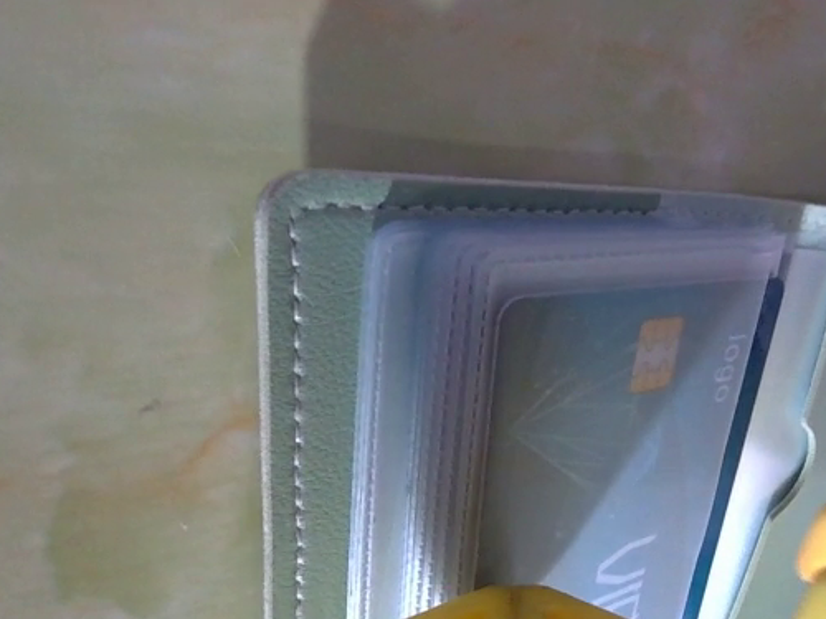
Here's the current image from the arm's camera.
### How much space is there between your fingertips and the card holder @ (x=425, y=302)?
[a] 8.0 cm
[b] 2.5 cm
[c] 4.5 cm
[d] 14.2 cm
c

